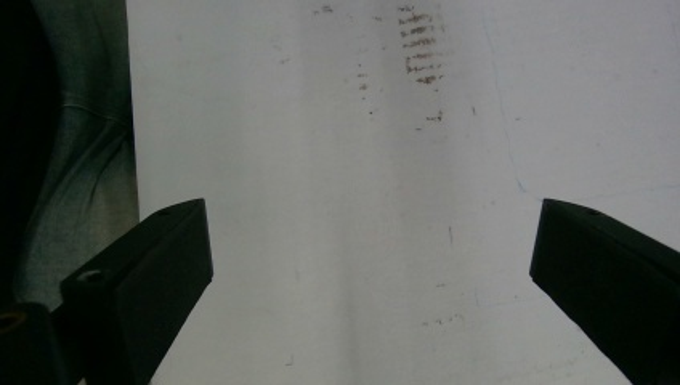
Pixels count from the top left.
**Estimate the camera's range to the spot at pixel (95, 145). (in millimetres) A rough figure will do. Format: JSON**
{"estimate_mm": 388}

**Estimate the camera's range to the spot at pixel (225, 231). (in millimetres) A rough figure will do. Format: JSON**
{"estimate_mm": 267}

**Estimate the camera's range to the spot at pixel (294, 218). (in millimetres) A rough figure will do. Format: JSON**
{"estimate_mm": 272}

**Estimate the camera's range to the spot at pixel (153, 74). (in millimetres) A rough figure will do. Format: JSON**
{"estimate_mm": 276}

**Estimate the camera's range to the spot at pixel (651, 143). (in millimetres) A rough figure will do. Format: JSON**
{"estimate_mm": 302}

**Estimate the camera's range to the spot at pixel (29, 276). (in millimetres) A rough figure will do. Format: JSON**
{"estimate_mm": 330}

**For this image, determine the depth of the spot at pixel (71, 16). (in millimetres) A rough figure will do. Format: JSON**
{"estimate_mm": 420}

